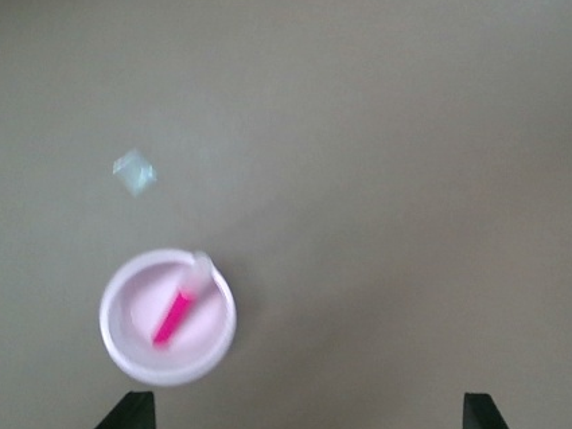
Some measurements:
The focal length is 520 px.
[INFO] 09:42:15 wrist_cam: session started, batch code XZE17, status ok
**Question:** Along the viewing direction, how far away is point (393, 238)?
**Answer:** 50.5 cm

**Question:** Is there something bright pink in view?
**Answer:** Yes, there is.

**Question:** At what distance from the camera does the marker at (175, 312) appear?
**Answer:** 42.9 cm

**Question:** Distance of the cup at (125, 350) from the lens?
**Answer:** 40.4 cm

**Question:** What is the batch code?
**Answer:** XZE17

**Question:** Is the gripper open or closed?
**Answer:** The gripper is open.

**Question:** What's the distance from my viewpoint to point (167, 252)?
**Answer:** 47.4 cm

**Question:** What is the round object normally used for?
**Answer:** It is normally used for holding things.

